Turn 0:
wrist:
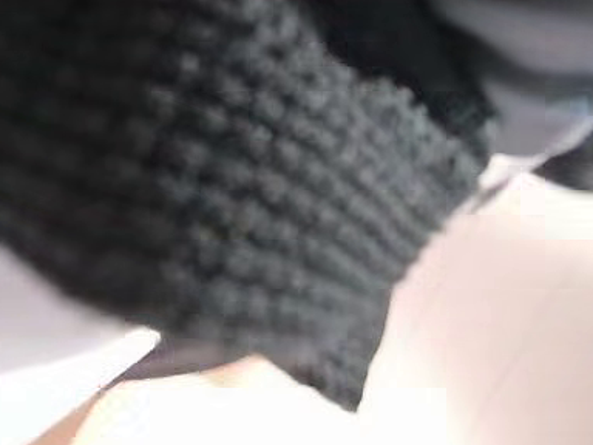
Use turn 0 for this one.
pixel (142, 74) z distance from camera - 3 in
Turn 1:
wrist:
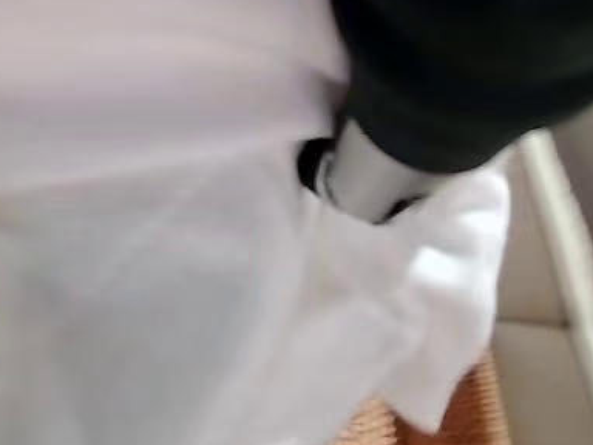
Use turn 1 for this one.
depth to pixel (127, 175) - 4 in
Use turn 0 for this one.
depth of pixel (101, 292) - 4 in
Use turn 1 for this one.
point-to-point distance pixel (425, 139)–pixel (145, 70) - 2 in
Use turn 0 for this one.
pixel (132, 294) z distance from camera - 4 in
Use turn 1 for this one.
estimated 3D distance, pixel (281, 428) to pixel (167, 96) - 5 in
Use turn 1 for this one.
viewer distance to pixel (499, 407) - 15 in
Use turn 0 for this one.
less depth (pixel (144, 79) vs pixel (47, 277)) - pixel (144, 79)
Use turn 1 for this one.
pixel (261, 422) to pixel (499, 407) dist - 11 in
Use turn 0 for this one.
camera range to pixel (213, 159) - 4 in
